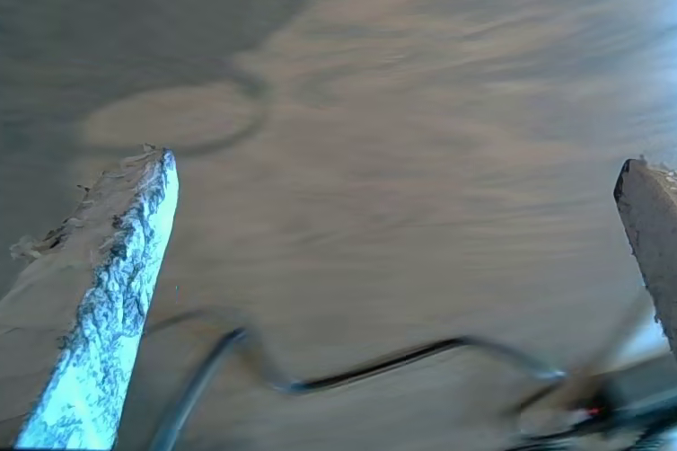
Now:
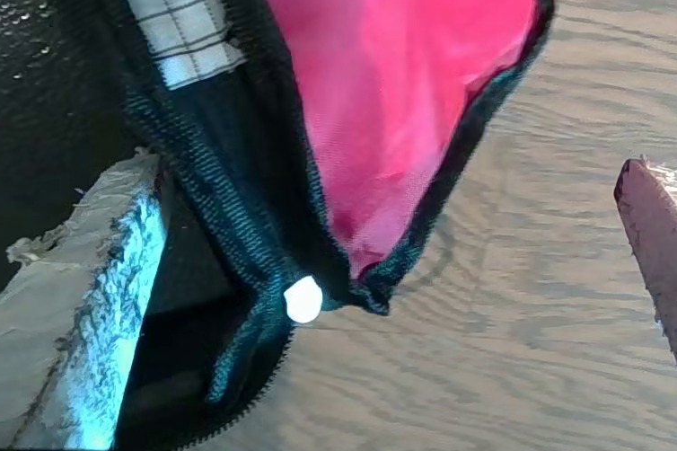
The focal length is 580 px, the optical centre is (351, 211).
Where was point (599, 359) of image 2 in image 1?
[398, 118]
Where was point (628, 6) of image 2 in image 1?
out of view
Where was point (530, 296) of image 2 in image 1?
[312, 53]
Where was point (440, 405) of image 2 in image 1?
[245, 194]
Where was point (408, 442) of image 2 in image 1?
[222, 239]
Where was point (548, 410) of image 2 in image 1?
[357, 180]
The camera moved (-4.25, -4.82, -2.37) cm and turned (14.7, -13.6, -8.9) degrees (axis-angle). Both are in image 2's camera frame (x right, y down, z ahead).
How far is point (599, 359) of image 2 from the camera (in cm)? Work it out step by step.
In image 1: (398, 118)
Lens distortion: small
Corrected for the turn = (398, 118) rotated by (-14.7, 13.6, 8.9) degrees = (544, 287)
Disparity in y = 287 - 359 = -72 px
Pixels from centre = 287 - 211 = 76 px
Depth = (focal length * move down - pixels from centre * move ahead) / disparity = (580 * (-4.82) - 76 * (-2.37)) / (-72) = (-2795.6 - (-180.12)) / (-72) = -2615.48 / (-72) = 36.3 cm
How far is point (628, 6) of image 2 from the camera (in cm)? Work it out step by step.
In image 1: out of view, so can't triangulate
Depth by eye: about 25.1 cm
